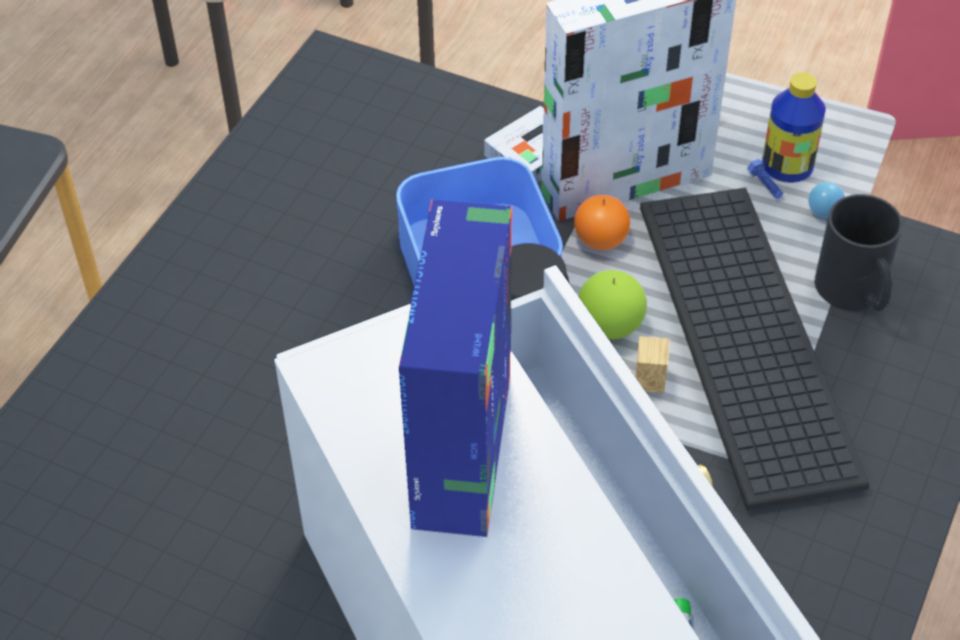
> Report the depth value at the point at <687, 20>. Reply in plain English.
Looks like 5.8 ft.
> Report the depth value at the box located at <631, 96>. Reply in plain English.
Looks like 5.9 ft.
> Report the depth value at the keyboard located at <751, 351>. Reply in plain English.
Looks like 5.8 ft.
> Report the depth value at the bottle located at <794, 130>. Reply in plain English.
Looks like 6.2 ft.
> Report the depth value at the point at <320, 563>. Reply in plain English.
Looks like 5.3 ft.
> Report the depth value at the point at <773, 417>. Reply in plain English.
Looks like 5.6 ft.
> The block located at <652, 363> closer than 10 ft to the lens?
yes
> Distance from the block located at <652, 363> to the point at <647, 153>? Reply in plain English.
I get 1.0 ft.
